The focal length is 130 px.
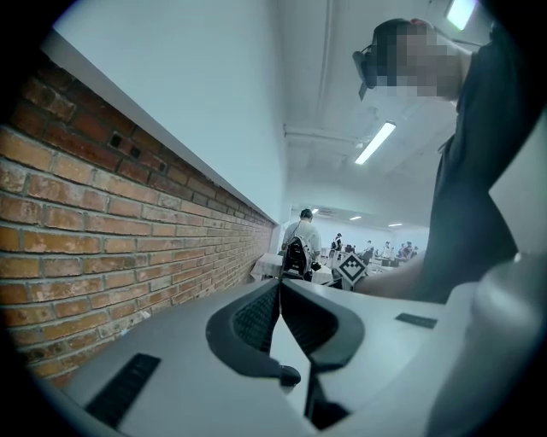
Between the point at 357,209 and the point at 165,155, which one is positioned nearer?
the point at 165,155

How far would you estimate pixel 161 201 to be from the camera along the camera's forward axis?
0.398 m

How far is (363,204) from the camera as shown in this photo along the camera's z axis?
319.7cm

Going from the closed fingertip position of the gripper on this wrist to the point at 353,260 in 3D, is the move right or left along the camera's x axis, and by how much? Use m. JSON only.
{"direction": "right", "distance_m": 0.205}

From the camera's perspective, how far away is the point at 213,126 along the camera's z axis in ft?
1.350

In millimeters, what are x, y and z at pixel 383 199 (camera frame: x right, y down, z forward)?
(3169, -548, 3157)

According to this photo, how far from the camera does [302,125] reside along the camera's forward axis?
5.714ft

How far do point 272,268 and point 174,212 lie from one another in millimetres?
1589

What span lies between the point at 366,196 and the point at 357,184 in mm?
419

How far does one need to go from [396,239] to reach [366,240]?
56.14 inches

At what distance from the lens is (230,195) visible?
3.081 ft

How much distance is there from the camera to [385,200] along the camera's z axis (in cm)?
314.9

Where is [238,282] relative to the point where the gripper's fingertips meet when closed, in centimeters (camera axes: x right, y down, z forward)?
(-43.3, 67.3, 122.6)

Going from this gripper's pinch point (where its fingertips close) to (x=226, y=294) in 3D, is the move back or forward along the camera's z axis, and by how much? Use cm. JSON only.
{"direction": "back", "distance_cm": 3.0}

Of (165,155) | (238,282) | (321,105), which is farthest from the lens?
(321,105)

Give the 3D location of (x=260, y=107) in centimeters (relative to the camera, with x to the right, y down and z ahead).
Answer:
(-11.5, -81.0, 77.9)

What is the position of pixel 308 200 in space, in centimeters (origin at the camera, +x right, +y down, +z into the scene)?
(85.7, -47.0, 335.7)

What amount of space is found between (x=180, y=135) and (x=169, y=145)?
73 millimetres

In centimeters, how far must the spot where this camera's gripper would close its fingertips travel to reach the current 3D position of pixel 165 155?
57.2

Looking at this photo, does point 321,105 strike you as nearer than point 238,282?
No

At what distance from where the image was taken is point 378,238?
4.736 metres

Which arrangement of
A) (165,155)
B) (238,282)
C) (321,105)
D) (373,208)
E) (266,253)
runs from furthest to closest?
(373,208) → (266,253) → (321,105) → (238,282) → (165,155)

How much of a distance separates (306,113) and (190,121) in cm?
211.5

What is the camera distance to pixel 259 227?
1.925 meters

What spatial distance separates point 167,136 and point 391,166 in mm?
4443

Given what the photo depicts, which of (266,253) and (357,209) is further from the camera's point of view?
(357,209)

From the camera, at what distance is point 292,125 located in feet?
5.749
